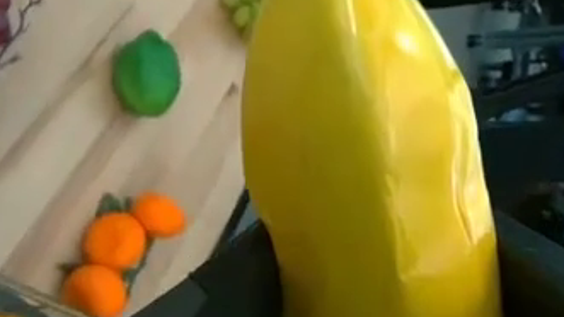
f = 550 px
[request] Determine the physical width of the large green fruit at (147, 62).
[reply] 5.1 centimeters
[request] What's the camera depth reading for the large green fruit at (147, 62)?
[reply] 43.3 centimeters
